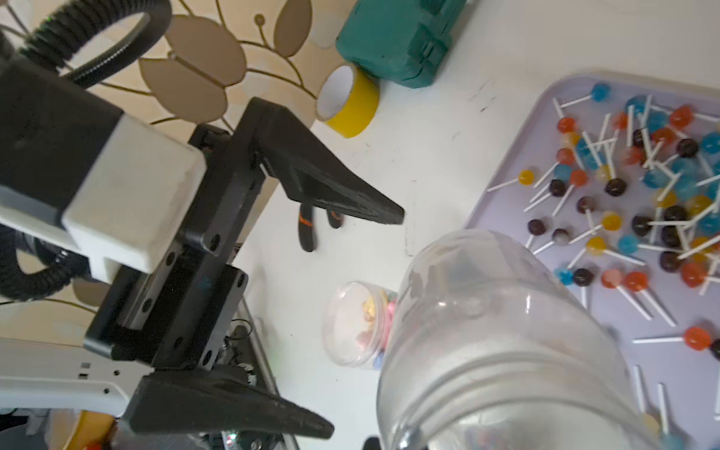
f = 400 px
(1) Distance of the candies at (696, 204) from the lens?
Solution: The camera is 0.261 m from the candies at (696, 204).
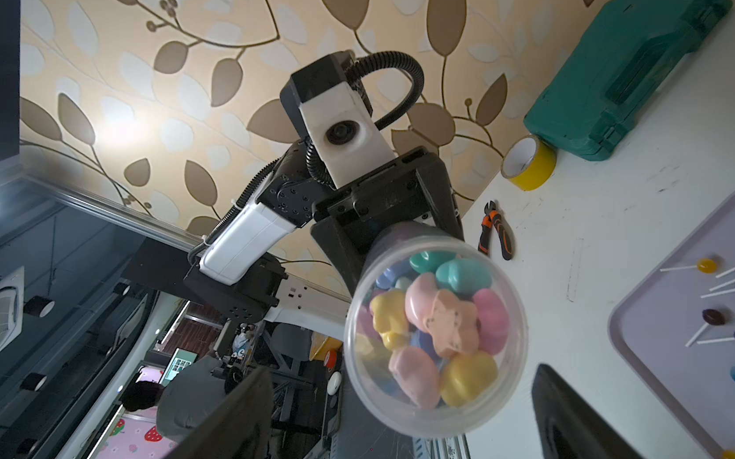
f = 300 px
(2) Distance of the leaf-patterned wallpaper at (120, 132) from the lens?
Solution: The camera is 0.715 m from the leaf-patterned wallpaper at (120, 132).
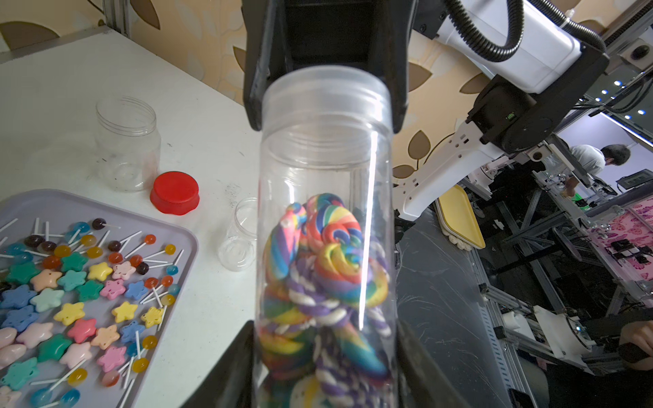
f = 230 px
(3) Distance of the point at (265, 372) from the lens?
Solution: The camera is 0.069 m from the point at (265, 372).
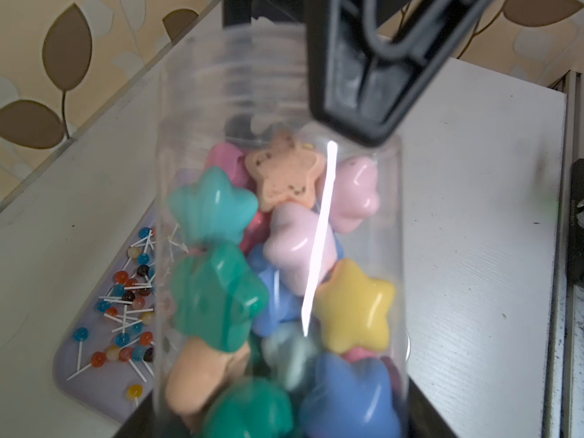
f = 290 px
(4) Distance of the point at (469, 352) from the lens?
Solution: The camera is 0.337 m from the point at (469, 352).
